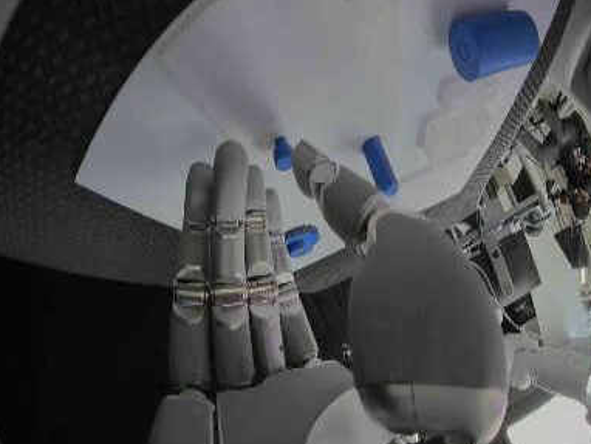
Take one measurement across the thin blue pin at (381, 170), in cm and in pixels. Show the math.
Physical size ~ 3.9 cm
Opposite edges: (369, 140), (391, 194)
Apparent size = sqrt((391 - 369)**2 + (194 - 140)**2) = 58 px
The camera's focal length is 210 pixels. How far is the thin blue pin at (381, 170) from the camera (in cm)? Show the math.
Depth = focal length * physical size / apparent size = 210 * 3.9 / 58 = 14.1 cm
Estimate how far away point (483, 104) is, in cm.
14.8
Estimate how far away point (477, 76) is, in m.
0.089
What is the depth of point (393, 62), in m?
0.106
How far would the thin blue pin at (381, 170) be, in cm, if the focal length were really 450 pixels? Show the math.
Depth = focal length * physical size / apparent size = 450 * 3.9 / 58 = 30.3 cm
